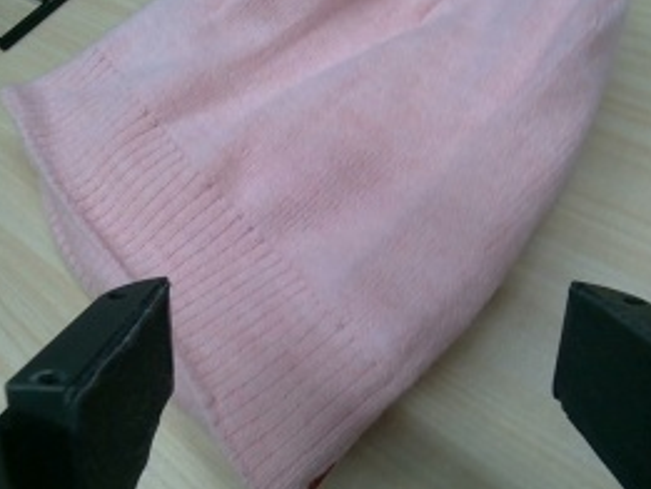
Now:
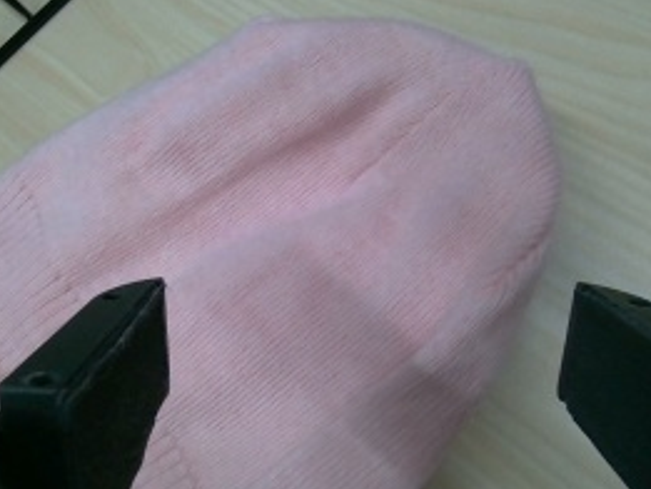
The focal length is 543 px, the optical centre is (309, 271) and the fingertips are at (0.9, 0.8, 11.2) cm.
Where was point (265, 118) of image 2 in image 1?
out of view
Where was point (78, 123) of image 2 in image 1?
[157, 0]
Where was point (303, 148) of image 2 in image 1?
out of view
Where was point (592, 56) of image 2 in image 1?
out of view
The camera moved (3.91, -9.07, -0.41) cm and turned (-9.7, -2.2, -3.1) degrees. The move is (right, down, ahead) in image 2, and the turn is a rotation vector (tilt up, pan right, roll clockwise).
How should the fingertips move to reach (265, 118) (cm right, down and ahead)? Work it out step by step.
Match in image 1: out of view, so can't triangulate
Depth ≈ 17.9 cm
Right of the camera = (x - centre x) · depth / focal length = (265 - 309) · 17.9 / 543 = -1.5 cm
Down from the camera = (y - centre y) · depth / focal length = (118 - 271) · 17.9 / 543 = -5.0 cm
Offset = (right, down, depth) - fingertips = (-1.5, -5.0, 17.9) - (0.9, 0.8, 11.2) = (-2.4, -5.8, 6.7) cm
Is that point where the fingertips would close? no
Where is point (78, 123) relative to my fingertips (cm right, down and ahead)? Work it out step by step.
Match in image 1: (157, 0)
Lens distortion: small
With the camera's turn undone = (157, 0) rotated by (9.7, 2.2, 3.1) degrees = (183, -132)
Parallax in y = -132 - 123 = -255 px
Pixels from centre = -132 - 271 = -403 px
Depth = (focal length · move down - pixels from centre · move ahead) / parallax = (543 · (-9.07) - (-403) · (-0.41)) / (-255) = (-4925.01 - 165.23) / (-255) = -5090.24 / (-255) = 20.0 cm
Right of the camera = (x - centre x) · depth / focal length = (78 - 309) · 20.0 / 543 = -8.5 cm
Down from the camera = (y - centre y) · depth / focal length = (123 - 271) · 20.0 / 543 = -5.5 cm
Offset = (right, down, depth) - fingertips = (-8.5, -5.5, 20.0) - (0.9, 0.8, 11.2) = (-9.4, -6.3, 8.8) cm
Is that point where the fingertips would close? no
